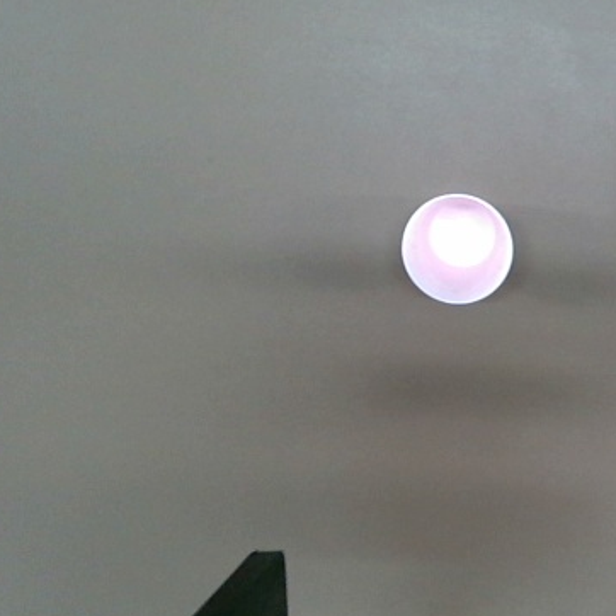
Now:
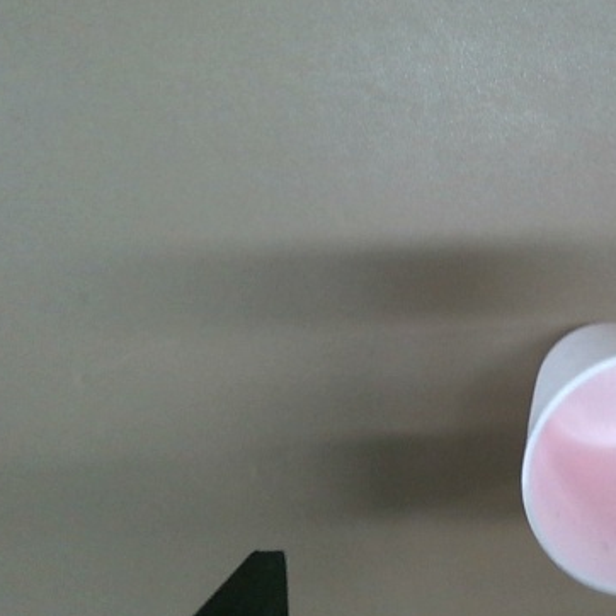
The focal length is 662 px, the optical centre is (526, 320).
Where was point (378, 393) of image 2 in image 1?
[349, 225]
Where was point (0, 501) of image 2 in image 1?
[158, 259]
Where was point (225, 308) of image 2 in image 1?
[278, 173]
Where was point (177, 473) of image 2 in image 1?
[245, 255]
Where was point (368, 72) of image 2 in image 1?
[357, 66]
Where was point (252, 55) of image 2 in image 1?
[303, 53]
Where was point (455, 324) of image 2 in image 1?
[389, 193]
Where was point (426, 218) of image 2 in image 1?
[379, 139]
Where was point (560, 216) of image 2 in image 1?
[445, 145]
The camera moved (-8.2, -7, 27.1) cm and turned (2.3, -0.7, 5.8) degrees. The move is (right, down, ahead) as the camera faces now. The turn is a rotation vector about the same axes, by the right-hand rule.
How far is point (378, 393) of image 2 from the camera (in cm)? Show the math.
Match in image 1: (349, 225)
Lens distortion: small
With the camera's turn undone = (349, 225) rotated by (-2.3, 0.7, -5.8) degrees = (351, 270)
Disparity in y = 270 − 393 = -123 px
Pixels from centre = 270 − 320 = -50 px
Depth = (focal length × move down − pixels from centre × move ahead) ÷ disparity = (662 × (-7) − (-50) × 27.1) ÷ (-123) = (-4634 − (-1355)) ÷ (-123) = -3279 ÷ (-123) = 26.7 cm
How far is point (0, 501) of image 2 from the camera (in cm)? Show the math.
Match in image 1: (158, 259)
Lens distortion: small
With the camera's turn undone = (158, 259) rotated by (-2.3, 0.7, -5.8) degrees = (166, 323)
Disparity in y = 323 − 501 = -178 px
Pixels from centre = 323 − 320 = 3 px
Depth = (focal length × move down − pixels from centre × move ahead) ÷ disparity = (662 × (-7) − 3 × 27.1) ÷ (-178) = (-4634 − 81.3) ÷ (-178) = -4715.3 ÷ (-178) = 26.5 cm
